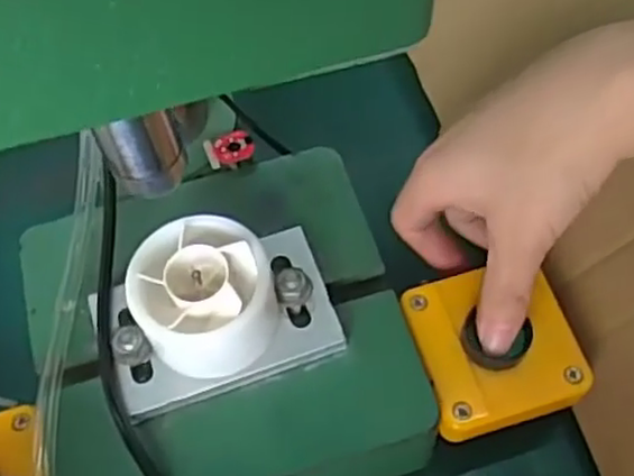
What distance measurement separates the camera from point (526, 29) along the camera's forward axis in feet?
1.27

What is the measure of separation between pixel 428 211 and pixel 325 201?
5.4 cm

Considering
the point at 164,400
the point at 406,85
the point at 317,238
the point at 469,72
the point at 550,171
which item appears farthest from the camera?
the point at 406,85

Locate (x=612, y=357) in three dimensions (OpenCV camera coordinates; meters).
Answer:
(0.132, 0.053, 0.344)

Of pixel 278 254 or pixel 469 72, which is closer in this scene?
pixel 278 254

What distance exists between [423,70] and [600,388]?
0.672 ft

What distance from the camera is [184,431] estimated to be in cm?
32.3

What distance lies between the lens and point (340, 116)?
1.584 ft

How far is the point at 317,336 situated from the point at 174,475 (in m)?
0.08

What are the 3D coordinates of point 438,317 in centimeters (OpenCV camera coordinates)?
(5.4, 3.5, 34.4)

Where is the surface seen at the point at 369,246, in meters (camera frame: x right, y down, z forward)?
(0.024, 0.004, 0.357)

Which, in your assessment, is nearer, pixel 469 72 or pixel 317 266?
pixel 317 266

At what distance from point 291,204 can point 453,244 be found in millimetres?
79

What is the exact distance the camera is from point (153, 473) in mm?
307

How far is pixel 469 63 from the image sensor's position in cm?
41.8

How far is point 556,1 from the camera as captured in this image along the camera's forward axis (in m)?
0.37

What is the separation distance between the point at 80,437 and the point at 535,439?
21.1 cm

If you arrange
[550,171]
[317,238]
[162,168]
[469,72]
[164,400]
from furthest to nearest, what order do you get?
[469,72] → [317,238] → [164,400] → [550,171] → [162,168]

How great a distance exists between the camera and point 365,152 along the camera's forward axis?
0.48 m

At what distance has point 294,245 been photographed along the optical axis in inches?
13.77

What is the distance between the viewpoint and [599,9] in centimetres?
36.0

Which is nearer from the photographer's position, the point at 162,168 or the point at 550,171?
the point at 162,168

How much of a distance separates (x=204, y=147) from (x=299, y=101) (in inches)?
4.60
